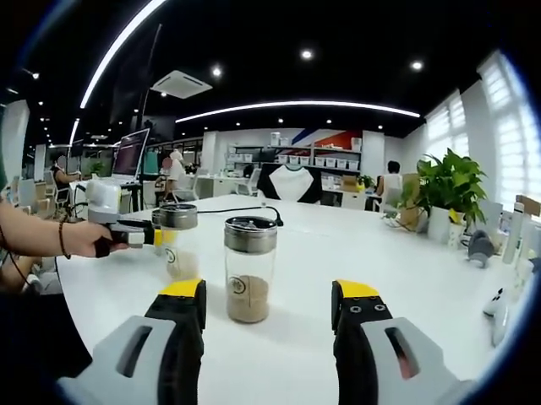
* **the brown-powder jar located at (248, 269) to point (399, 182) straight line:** 2.7m
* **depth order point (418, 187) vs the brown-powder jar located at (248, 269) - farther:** point (418, 187)
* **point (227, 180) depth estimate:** 3.6m
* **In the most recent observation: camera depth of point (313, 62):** 2.2m
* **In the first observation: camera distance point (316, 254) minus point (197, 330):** 0.3m
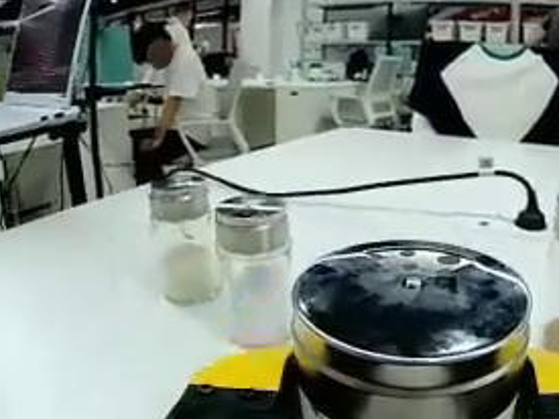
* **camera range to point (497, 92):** 1.0m
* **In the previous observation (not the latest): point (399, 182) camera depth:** 2.0m
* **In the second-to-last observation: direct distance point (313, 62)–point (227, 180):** 2.8m
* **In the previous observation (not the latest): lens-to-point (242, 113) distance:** 4.9m
